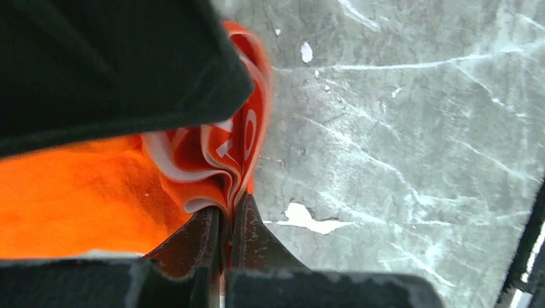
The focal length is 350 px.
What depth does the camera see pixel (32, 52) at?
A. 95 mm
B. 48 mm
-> B
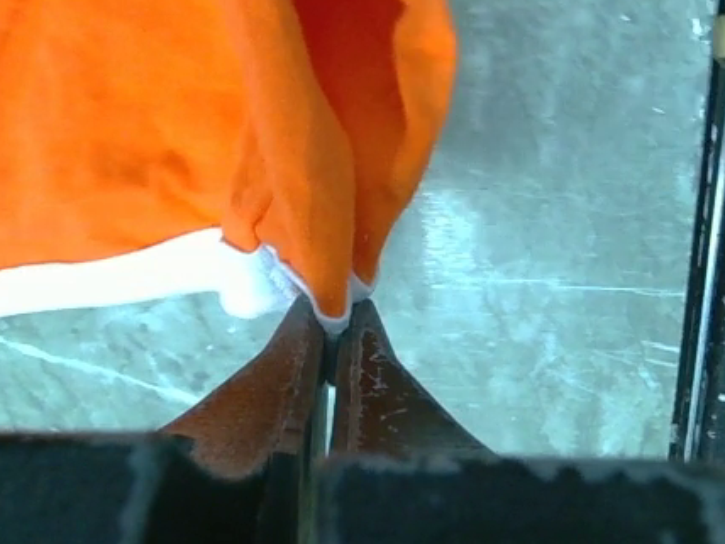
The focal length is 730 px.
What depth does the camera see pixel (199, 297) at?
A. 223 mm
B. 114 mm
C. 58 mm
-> A
